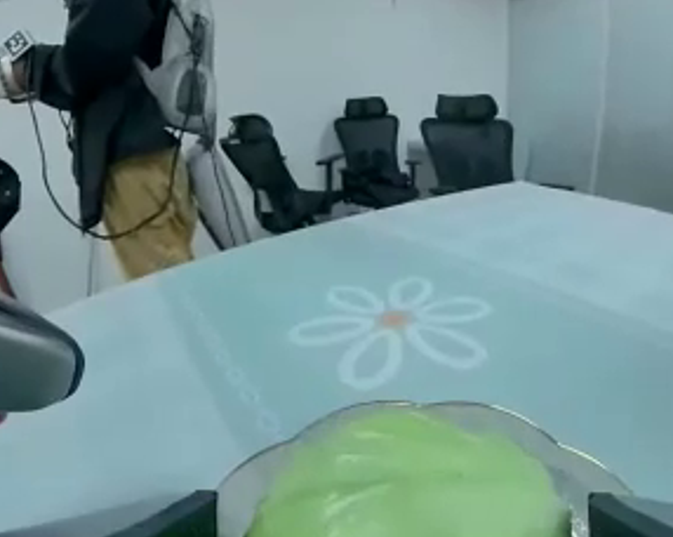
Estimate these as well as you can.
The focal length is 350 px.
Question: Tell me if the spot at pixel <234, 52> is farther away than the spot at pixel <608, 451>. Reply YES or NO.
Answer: YES

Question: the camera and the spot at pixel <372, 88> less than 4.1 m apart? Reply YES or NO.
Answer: YES

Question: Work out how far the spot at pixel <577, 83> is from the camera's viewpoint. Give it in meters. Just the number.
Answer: 2.67

